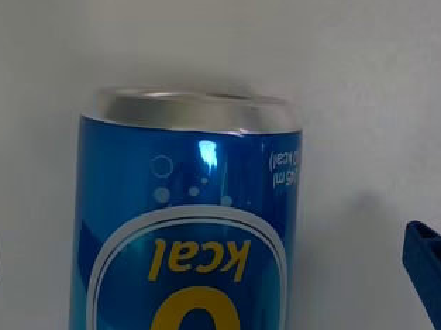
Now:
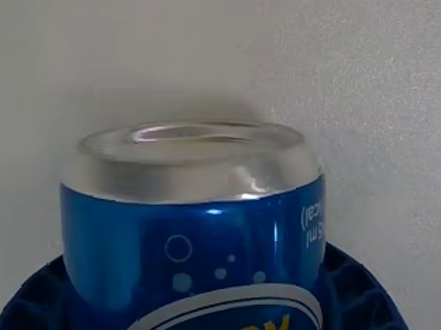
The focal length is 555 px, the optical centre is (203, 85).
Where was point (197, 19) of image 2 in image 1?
[204, 0]
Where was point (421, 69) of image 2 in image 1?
[403, 51]
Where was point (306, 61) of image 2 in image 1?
[300, 41]
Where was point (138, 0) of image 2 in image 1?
out of view
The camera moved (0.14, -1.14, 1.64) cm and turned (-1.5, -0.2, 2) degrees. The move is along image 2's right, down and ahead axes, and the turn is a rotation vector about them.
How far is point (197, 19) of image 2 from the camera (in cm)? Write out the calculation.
Same point in image 1: (204, 0)
Lens distortion: small
Without the rotation = (204, 0) rotated by (1.5, 0.2, -2) degrees = (203, -15)
Disparity in y = -15 - 19 = -34 px
Pixels from centre = -15 - 85 = -100 px
Depth = (focal length × move down - pixels from centre × move ahead) / disparity = (555 × (-1.14) - (-100) × 1.64) / (-34) = (-632.7 - (-164)) / (-34) = -468.7 / (-34) = 13.8 cm
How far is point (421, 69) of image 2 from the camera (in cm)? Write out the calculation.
Same point in image 1: (403, 51)
Lens distortion: small
Without the rotation = (403, 51) rotated by (1.5, 0.2, -2) degrees = (404, 29)
Disparity in y = 29 - 69 = -40 px
Pixels from centre = 29 - 85 = -56 px
Depth = (focal length × move down - pixels from centre × move ahead) / disparity = (555 × (-1.14) - (-56) × 1.64) / (-40) = (-632.7 - (-91.84)) / (-40) = -540.86 / (-40) = 13.5 cm
